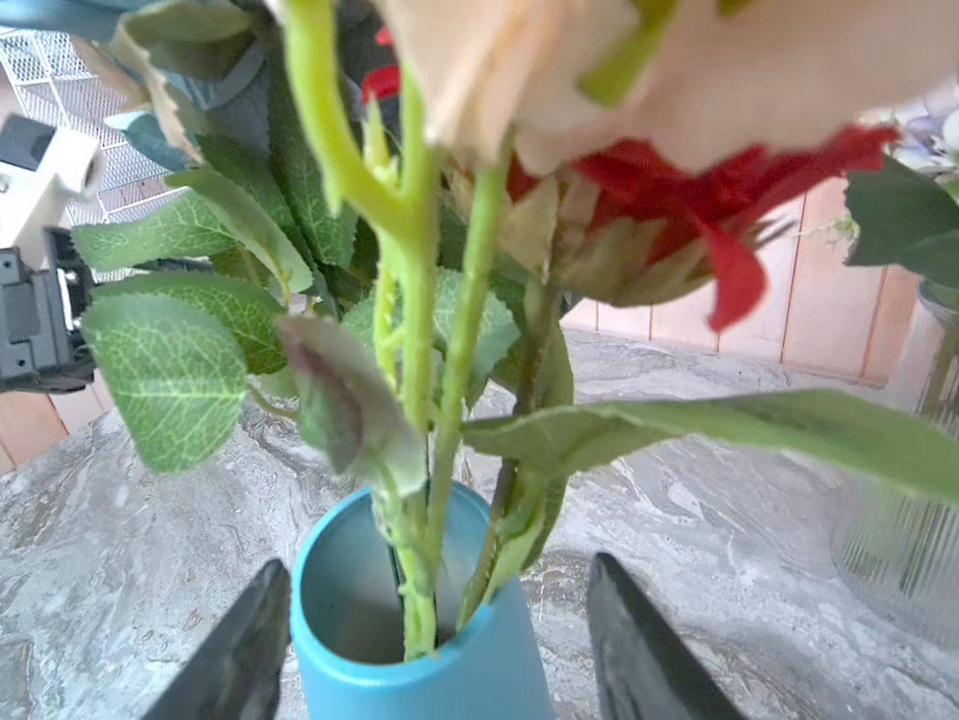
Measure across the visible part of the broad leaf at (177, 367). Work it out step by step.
True size ≈ 3.1 cm
Edges: (114, 398), (235, 340)
Apparent size = sqrt((235 - 114)^2 + (398 - 340)^2) = 134 px
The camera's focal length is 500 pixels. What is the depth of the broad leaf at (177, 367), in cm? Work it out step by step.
Distance = focal length * true size / apparent size = 500 * 3.1 / 134 = 11.6 cm
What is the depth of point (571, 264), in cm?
8.6
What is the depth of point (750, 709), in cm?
28.8
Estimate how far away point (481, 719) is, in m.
0.139
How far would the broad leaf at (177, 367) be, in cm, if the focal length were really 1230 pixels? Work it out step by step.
Distance = focal length * true size / apparent size = 1230 * 3.1 / 134 = 28.5 cm
